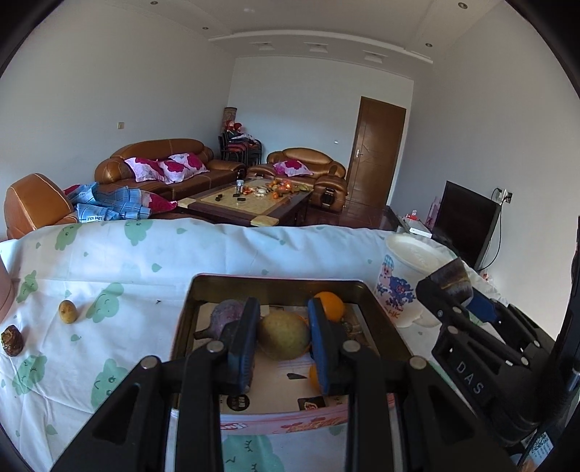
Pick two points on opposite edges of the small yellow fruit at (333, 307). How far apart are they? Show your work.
Real size ≈ 3.7 cm
Endpoints: (324, 291), (340, 319)
Size in the image = √((340 − 324)² + (319 − 291)²) = 32 px
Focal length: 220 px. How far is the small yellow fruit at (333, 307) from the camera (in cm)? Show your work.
Distance from the camera = focal length × real size ÷ size in the image = 220 × 3.7 ÷ 32 = 25.4 cm
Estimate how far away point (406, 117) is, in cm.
323.1
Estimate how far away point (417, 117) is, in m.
2.79
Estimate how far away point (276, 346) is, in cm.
9.9
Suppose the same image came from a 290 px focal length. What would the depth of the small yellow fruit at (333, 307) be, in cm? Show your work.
Distance from the camera = focal length × real size ÷ size in the image = 290 × 3.7 ÷ 32 = 33.5 cm
